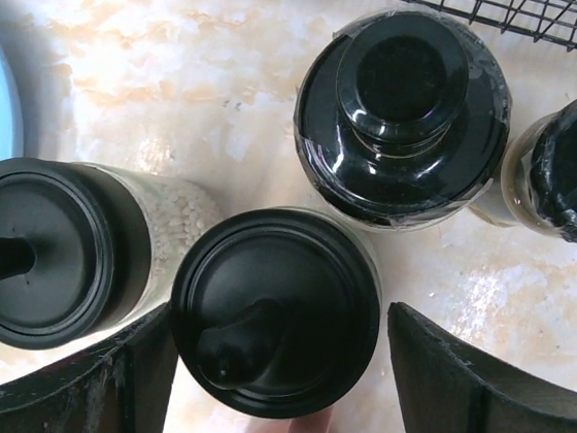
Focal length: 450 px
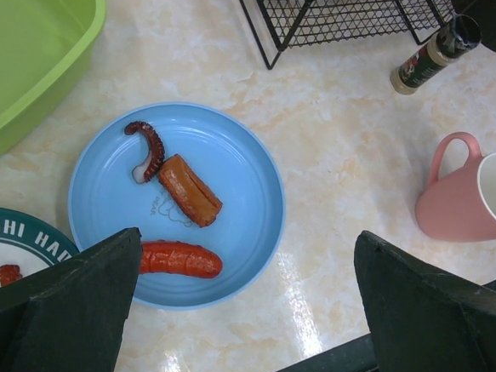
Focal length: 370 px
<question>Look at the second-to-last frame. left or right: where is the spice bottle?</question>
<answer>Left.</answer>
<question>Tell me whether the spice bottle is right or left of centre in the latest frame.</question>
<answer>Right.</answer>
